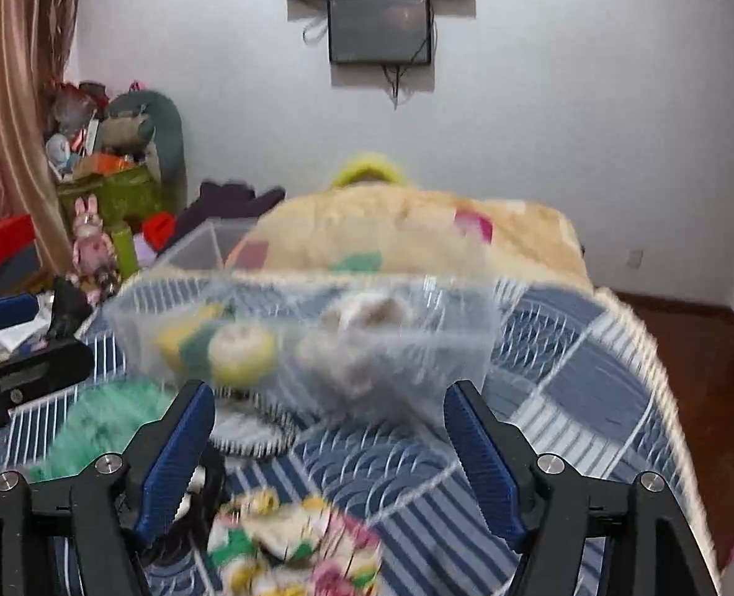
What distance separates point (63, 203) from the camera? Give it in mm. I'd say 1322 mm.
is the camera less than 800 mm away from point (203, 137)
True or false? False.
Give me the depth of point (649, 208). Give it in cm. 138.7 cm or so.
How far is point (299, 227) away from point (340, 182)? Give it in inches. About 52.2 in, straight-line.
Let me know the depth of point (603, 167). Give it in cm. Looks like 136.2 cm.
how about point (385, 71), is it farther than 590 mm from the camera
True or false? True.
